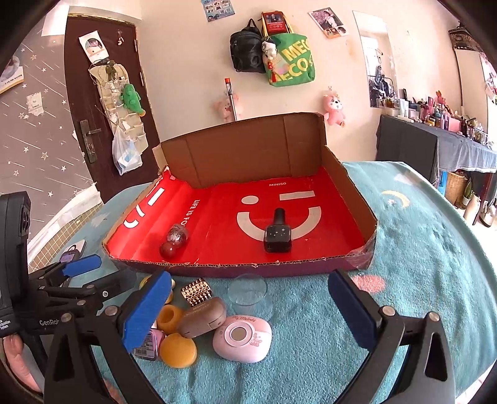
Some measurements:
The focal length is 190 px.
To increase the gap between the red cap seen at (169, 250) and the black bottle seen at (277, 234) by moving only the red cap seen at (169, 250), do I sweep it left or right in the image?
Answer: left
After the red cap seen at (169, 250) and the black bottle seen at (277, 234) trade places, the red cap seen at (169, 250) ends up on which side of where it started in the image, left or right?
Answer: right
